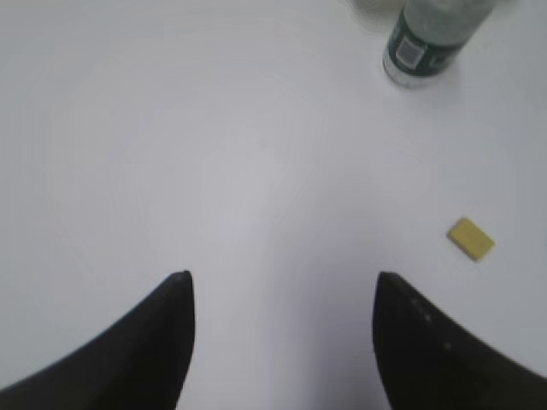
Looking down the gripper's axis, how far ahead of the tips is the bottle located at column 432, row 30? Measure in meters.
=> 0.231 m
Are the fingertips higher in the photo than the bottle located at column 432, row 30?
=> no
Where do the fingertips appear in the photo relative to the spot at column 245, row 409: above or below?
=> above
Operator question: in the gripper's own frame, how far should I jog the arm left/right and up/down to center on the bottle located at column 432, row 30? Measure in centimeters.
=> 11.1 cm to the right / 7.4 cm up
